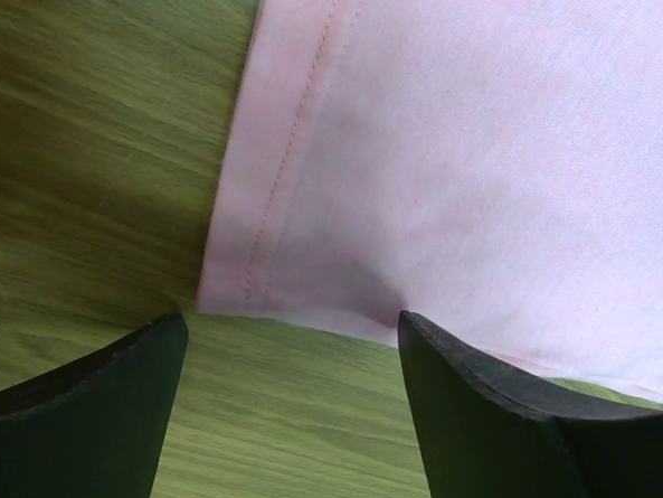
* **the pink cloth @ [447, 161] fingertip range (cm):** 7.1
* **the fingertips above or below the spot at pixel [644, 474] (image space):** above
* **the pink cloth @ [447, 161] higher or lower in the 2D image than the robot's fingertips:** higher
